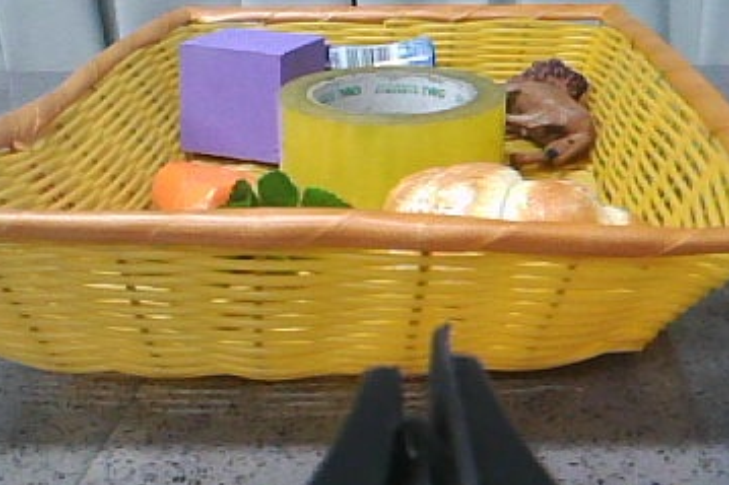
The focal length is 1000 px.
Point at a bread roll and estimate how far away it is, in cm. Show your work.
Position in the image: (484, 191)
Opposite edges: (396, 185), (601, 200)
Apparent span = sqrt((601 - 396)**2 + (200 - 185)**2) = 206 px
Actual span ~ 7.4 cm
Distance from the camera = focal length * actual span / apparent span = 1000 * 7.4 / 206 = 35.9 cm
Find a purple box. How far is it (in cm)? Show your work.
Position in the image: (248, 96)
Opposite edges: (245, 158), (256, 29)
Apparent span = sqrt((256 - 245)**2 + (158 - 29)**2) = 129 px
Actual span ~ 7.2 cm
Distance from the camera = focal length * actual span / apparent span = 1000 * 7.2 / 129 = 55.8 cm
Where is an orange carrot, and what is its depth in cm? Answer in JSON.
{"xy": [197, 183], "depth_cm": 38.1}
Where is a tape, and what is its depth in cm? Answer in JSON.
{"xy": [390, 130], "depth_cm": 42.8}
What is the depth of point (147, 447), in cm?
30.7
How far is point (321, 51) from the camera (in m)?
0.556
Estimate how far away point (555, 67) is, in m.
0.574
